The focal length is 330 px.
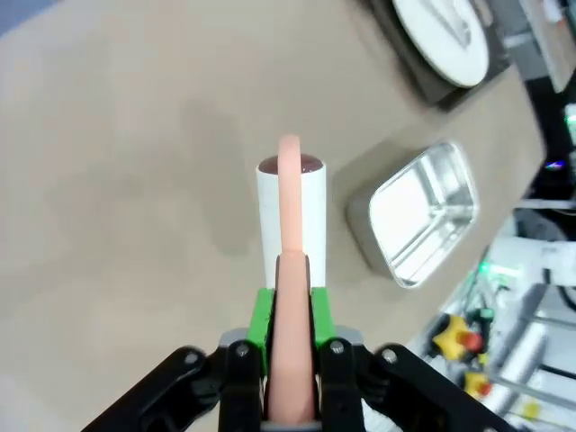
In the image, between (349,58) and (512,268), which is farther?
(512,268)

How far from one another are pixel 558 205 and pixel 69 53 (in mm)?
2196

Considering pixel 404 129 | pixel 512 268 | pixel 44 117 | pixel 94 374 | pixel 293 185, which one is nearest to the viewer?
pixel 293 185

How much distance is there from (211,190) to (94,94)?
0.152 m

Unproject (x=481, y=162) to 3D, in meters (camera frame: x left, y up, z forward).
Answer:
(-0.343, 0.104, 0.504)

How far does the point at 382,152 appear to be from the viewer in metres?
0.399

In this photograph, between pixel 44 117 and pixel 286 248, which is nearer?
pixel 286 248

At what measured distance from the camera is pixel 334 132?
1.207 ft

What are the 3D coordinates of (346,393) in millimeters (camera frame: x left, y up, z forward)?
(-17, -50, 85)

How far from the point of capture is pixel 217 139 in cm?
31.0

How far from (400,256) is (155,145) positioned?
0.321 meters

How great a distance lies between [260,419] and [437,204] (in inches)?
17.22

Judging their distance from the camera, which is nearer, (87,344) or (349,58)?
(87,344)

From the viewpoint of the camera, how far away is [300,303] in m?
0.134

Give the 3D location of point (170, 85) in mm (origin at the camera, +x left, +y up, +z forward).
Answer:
(115, 133, 287)

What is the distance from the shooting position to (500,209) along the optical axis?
538mm

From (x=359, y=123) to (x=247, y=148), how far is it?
15.0cm

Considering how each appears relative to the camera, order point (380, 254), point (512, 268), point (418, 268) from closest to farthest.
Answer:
point (380, 254) → point (418, 268) → point (512, 268)

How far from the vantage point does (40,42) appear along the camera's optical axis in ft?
0.730

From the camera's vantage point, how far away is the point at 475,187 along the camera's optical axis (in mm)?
495

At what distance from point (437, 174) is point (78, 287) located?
45.9 centimetres

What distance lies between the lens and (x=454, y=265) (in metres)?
0.470

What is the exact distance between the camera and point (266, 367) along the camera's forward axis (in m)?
0.111
